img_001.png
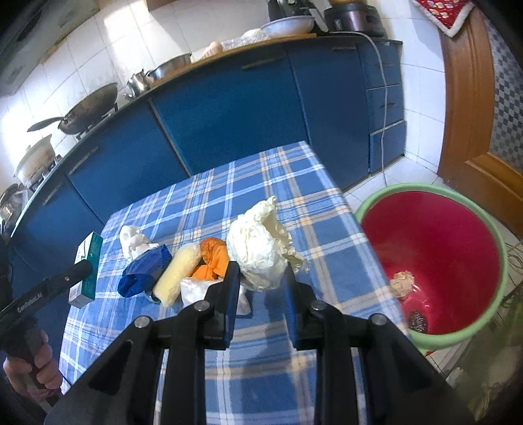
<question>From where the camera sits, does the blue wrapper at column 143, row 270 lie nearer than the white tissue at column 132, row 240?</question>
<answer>Yes</answer>
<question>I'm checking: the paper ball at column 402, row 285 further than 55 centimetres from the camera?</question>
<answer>No</answer>
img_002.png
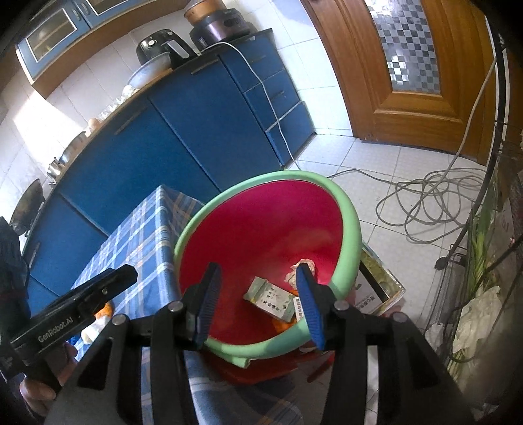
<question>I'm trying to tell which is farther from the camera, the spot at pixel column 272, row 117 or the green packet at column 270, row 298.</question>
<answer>The spot at pixel column 272, row 117</answer>
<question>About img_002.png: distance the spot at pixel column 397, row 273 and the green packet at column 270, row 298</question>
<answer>48.5 centimetres</answer>
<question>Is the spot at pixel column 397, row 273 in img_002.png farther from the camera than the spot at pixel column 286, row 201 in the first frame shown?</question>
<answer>Yes</answer>
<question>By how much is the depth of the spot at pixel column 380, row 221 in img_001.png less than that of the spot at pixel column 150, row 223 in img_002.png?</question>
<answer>5.7 centimetres</answer>
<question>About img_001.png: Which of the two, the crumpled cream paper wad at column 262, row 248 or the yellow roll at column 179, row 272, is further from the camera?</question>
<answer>The yellow roll</answer>
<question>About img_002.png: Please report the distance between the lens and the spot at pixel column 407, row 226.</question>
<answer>61.8 centimetres</answer>
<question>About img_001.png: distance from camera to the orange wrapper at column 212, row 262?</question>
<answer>21.5 centimetres</answer>
